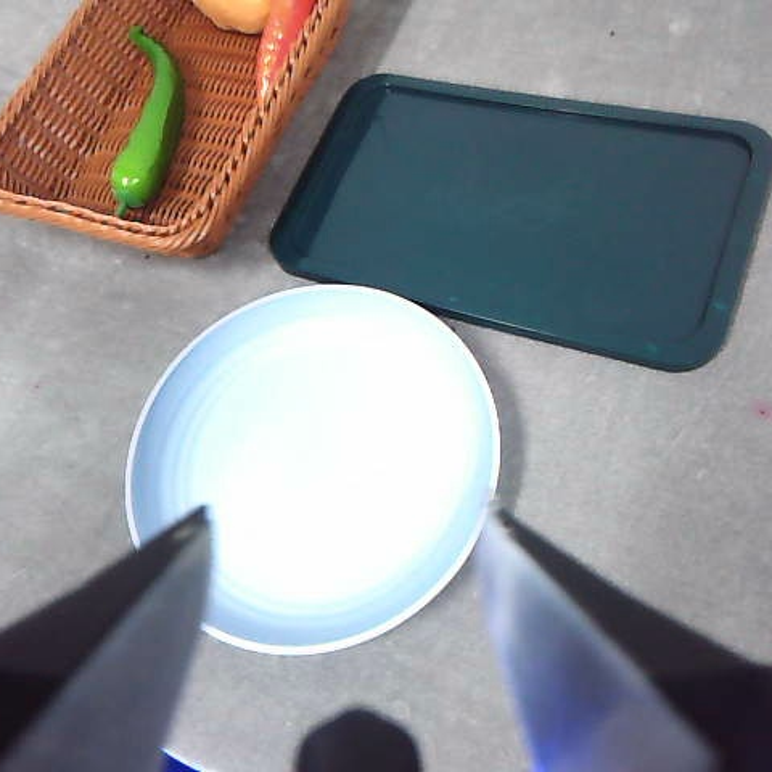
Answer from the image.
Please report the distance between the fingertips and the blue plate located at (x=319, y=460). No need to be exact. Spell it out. two hundred sixty-seven millimetres
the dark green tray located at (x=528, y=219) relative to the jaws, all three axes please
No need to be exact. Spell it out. right one hundred four millimetres, up nine millimetres, forward three hundred twenty-one millimetres
